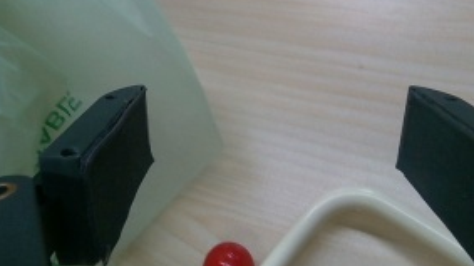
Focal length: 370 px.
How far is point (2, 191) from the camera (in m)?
0.065
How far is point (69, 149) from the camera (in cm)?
6.8
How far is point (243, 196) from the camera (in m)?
0.203
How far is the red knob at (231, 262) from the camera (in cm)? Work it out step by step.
Real span ≈ 2.3 cm
Endpoints: (205, 262), (253, 262)
Apparent span = 253 - 205 = 48 px
Distance from the camera = focal length · real span / apparent span = 370 · 2.3 / 48 = 17.7 cm
